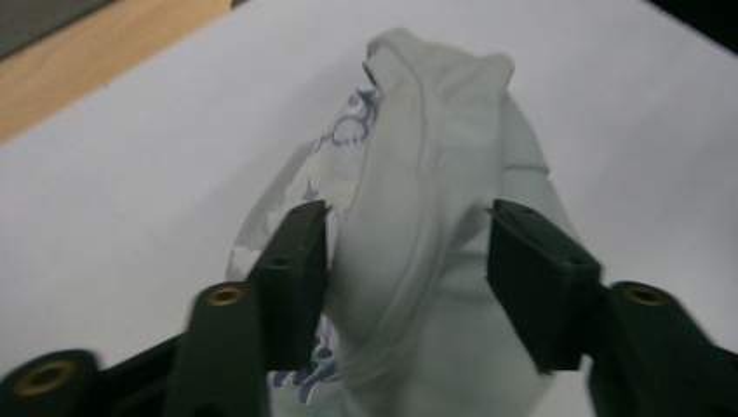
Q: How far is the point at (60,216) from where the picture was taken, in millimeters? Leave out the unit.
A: 247
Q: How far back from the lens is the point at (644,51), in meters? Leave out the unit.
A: 0.324
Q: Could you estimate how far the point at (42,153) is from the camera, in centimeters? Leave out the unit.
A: 26.4
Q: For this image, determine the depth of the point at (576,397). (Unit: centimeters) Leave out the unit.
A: 21.5
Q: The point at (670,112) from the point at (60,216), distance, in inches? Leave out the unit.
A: 17.9
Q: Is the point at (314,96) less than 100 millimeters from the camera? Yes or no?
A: no
